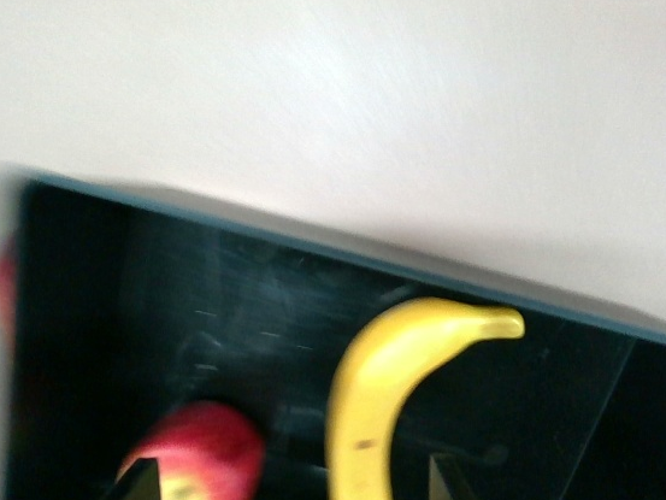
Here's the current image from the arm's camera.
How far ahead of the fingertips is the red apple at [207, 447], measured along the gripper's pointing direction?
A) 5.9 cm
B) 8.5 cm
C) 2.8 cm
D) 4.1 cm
B)
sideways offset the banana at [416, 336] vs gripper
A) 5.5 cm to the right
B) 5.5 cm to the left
A)
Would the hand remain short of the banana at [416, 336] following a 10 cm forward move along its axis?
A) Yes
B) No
B)
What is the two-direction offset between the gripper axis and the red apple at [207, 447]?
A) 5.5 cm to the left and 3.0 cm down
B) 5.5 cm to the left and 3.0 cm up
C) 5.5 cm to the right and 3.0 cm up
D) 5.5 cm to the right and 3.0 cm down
A)
